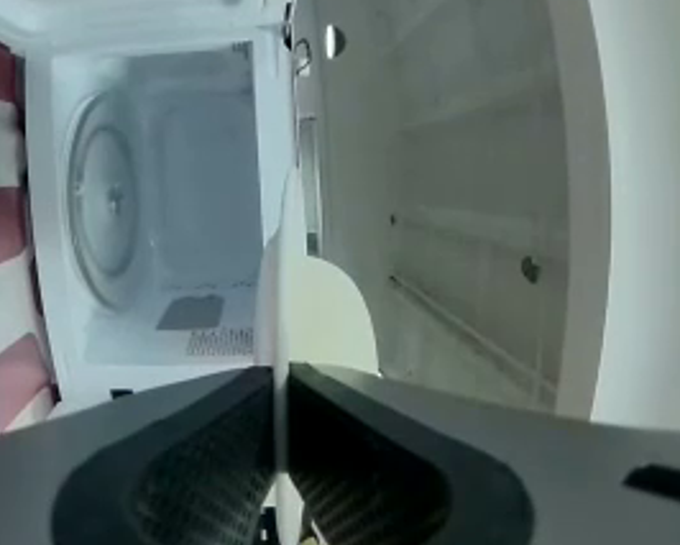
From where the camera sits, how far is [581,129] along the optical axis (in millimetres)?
1287

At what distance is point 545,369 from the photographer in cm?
351.1

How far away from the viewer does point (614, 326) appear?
138.3 centimetres

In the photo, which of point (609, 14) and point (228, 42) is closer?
point (228, 42)

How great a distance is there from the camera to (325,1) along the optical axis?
467.2 cm

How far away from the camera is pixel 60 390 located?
0.320 m

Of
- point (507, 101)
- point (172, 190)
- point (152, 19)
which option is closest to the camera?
point (152, 19)

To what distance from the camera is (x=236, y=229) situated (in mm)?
561

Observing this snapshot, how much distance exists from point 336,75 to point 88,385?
559.5 centimetres

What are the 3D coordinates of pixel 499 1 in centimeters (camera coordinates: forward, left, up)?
(292.9, -157.2, 234.8)

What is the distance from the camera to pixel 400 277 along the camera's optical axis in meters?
6.254

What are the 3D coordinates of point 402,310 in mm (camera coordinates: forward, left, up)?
(6309, -983, -611)

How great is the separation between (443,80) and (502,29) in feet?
3.828

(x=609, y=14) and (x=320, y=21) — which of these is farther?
(x=320, y=21)

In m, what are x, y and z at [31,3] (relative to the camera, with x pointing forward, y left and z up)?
(0.170, 0.209, 0.177)

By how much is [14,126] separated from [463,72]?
4395 mm

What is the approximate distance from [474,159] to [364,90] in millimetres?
2154

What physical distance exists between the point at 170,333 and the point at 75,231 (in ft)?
0.480

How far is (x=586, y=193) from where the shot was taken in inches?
52.82

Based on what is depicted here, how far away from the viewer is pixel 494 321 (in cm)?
421.7

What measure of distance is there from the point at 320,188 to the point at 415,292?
6.810ft

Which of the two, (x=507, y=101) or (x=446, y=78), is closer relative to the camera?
(x=507, y=101)

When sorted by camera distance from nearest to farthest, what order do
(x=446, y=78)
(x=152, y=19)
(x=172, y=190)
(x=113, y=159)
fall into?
1. (x=152, y=19)
2. (x=113, y=159)
3. (x=172, y=190)
4. (x=446, y=78)
